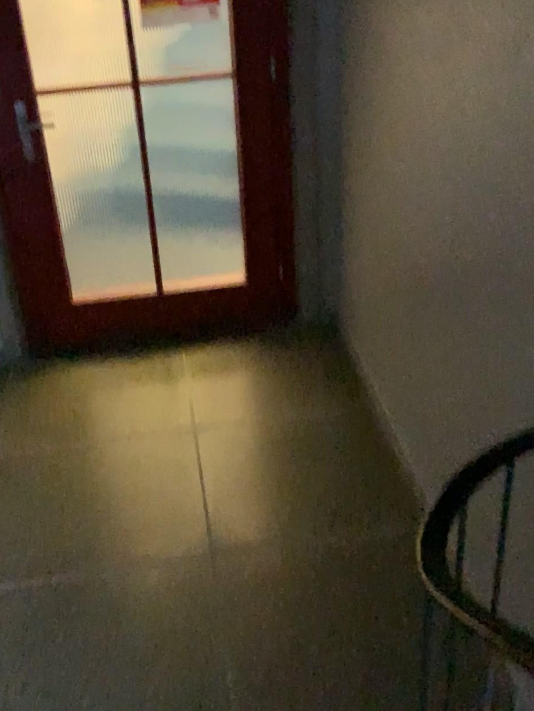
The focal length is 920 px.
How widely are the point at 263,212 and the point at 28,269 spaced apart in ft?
3.26

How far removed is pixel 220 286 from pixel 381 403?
98cm

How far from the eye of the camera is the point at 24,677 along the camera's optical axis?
97.6 inches

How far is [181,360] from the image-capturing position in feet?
12.6

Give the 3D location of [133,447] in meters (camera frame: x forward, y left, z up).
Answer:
(3.34, 0.49, -0.33)

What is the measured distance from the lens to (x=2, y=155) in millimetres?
3497

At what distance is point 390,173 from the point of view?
2875 millimetres

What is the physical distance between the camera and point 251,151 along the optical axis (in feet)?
11.9

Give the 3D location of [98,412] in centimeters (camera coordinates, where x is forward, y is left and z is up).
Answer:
(354, 65, -22)

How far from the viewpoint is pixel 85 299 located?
3.86 metres

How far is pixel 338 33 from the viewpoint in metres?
3.25

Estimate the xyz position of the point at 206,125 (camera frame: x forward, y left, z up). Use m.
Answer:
(3.57, 0.23, 0.90)

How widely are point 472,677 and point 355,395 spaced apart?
1495 millimetres

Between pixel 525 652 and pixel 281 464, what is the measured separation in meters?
1.69

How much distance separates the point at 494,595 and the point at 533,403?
430 mm

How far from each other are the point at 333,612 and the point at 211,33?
2.11 metres

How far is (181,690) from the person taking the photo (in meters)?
2.42

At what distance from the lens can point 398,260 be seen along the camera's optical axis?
2895 millimetres
